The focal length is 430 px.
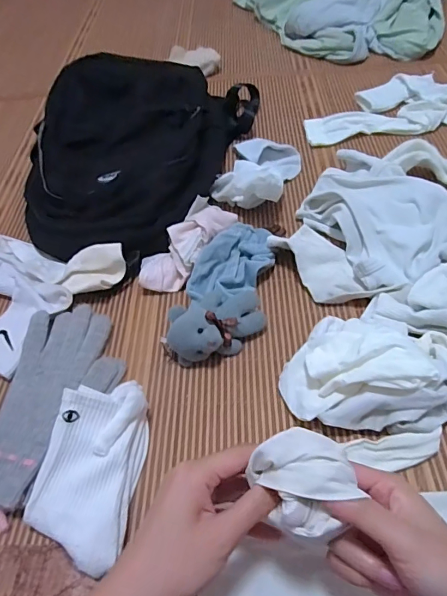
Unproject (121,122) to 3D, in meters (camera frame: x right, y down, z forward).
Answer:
(-0.167, -0.287, 0.706)

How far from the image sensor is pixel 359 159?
1.989 feet

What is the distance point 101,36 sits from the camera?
3.473 feet

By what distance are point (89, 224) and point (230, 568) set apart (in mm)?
427

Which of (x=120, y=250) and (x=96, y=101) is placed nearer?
(x=120, y=250)

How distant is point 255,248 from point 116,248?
0.17m

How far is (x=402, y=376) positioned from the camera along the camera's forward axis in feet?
1.21

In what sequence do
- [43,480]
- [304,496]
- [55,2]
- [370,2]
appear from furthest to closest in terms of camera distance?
[55,2]
[370,2]
[43,480]
[304,496]

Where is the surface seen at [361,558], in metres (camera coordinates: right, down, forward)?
(0.085, 0.161, 0.266)

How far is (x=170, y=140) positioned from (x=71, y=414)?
1.393ft

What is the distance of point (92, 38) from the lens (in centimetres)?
105.2

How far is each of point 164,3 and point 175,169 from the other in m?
0.82

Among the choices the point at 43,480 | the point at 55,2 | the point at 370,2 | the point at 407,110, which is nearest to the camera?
the point at 43,480

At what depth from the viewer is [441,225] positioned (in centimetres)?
52.1

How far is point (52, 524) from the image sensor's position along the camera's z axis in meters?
0.36

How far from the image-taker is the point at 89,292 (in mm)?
527

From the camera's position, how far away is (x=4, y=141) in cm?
80.1

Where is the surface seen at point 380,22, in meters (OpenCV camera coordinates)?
(0.330, -0.581, 0.908)

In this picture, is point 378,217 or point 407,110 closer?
point 378,217

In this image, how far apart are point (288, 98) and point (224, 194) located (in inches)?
12.92

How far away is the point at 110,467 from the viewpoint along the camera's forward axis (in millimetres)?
378

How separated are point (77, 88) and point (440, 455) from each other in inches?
29.91

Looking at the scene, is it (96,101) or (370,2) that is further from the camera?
(370,2)
